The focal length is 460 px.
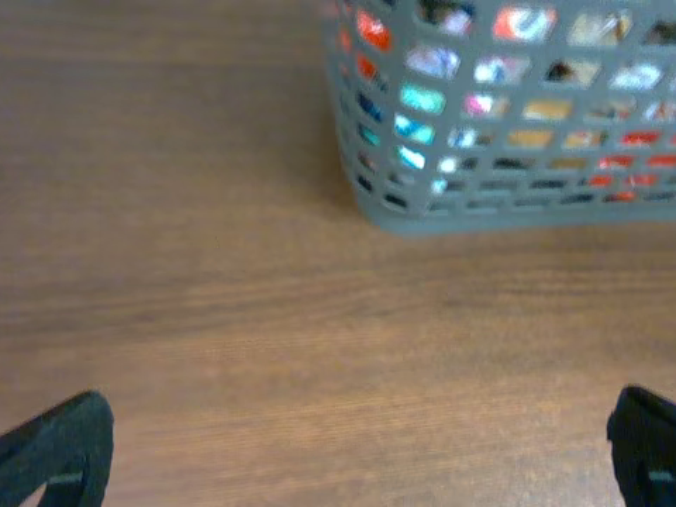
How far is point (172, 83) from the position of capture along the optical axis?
42.4 cm

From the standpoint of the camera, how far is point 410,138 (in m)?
0.248

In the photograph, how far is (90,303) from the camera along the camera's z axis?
306 millimetres

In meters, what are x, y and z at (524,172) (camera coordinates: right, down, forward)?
(0.116, -0.050, 0.274)

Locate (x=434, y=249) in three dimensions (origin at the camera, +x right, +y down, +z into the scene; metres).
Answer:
(0.075, -0.003, 0.347)

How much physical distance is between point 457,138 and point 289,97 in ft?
0.735

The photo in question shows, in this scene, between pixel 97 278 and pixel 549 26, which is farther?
pixel 97 278

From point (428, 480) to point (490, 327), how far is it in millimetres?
112

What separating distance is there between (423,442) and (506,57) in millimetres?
216

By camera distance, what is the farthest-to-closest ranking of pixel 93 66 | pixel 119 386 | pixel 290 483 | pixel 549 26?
1. pixel 93 66
2. pixel 119 386
3. pixel 290 483
4. pixel 549 26

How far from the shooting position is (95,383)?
0.279 m

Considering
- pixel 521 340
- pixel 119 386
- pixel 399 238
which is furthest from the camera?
pixel 399 238

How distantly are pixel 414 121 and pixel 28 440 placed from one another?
0.206 m

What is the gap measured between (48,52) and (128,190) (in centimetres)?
18.5

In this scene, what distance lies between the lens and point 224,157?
1.251 feet

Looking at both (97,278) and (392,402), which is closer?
(392,402)

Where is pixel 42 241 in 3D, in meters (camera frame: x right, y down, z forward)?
(-0.199, -0.008, 0.328)

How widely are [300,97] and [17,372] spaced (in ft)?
0.985

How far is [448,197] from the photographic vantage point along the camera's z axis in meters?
0.295

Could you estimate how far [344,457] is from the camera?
265 millimetres

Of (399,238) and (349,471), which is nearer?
(349,471)

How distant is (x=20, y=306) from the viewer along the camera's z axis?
0.302 meters

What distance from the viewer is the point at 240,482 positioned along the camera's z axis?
0.255 metres
